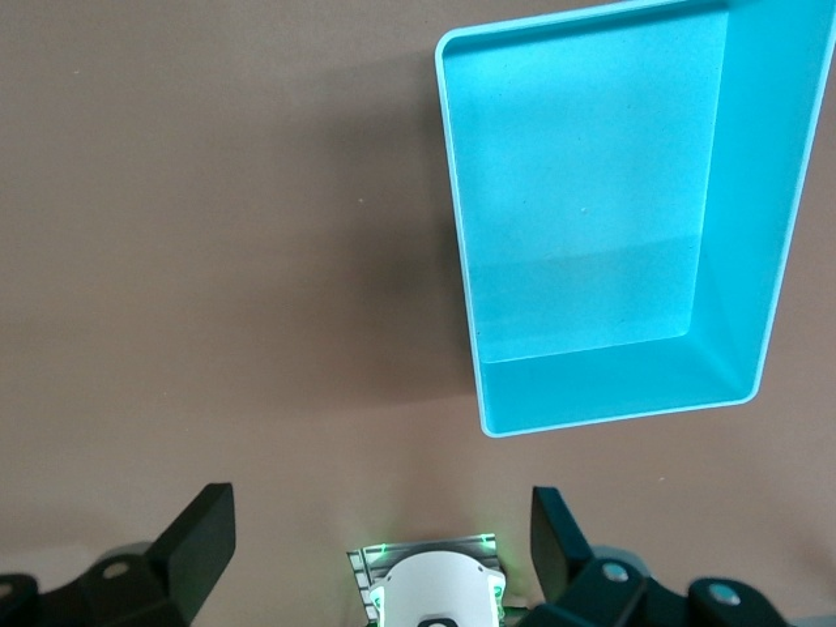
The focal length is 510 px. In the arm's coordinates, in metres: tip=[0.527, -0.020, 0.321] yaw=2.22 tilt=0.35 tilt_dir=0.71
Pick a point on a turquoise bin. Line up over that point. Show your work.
Turquoise bin: pixel (631, 137)
Going straight down, the gripper lands at: (396, 219)
Gap right in the image ≈ 0.199 m
Gap up in the image ≈ 0.070 m
Image right, in the arm's axes = (cos(yaw), sin(yaw)) = (cos(2.22), sin(2.22)) = (-0.605, 0.797)
Image up, in the arm's axes = (-sin(yaw), cos(yaw)) = (-0.797, -0.605)
Move = gap right * image right + gap up * image up = 0.199 * (-0.605, 0.797) + 0.070 * (-0.797, -0.605) = (-0.176, 0.116) m
Target = tip + move = (0.527, -0.020) + (-0.176, 0.116) = (0.351, 0.096) m
Distance to move = sqrt((-0.176)^2 + 0.116^2) = 0.211 m
Lined up before the move (within 0.02 m)? 0.211 >= 0.02, so no
